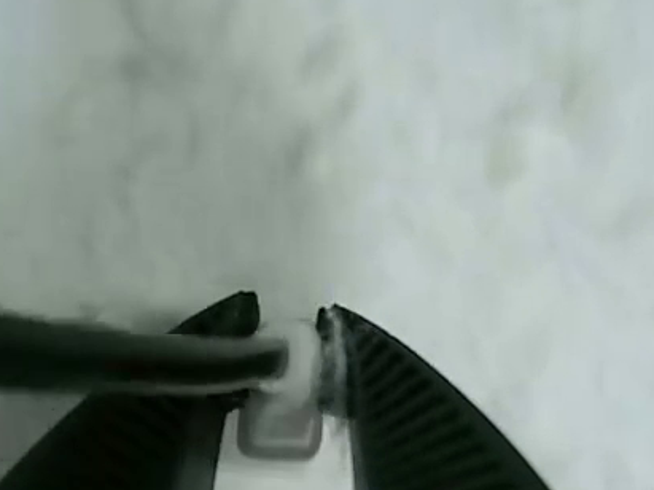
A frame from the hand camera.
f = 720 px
The counter at (x=517, y=88) appears at a camera distance of 15.3 cm.
The range from the camera to pixel (x=360, y=433) is 10.6 cm.
From the lens, pixel (x=627, y=53) is about 15.2 cm away.
Pixel (x=587, y=255) appears at a camera distance of 15.0 cm.
Measured in 3D, the distance from pixel (x=587, y=255) to pixel (x=572, y=236) is 0.5 cm.
Looking through the camera, pixel (x=572, y=220) is about 15.1 cm away.
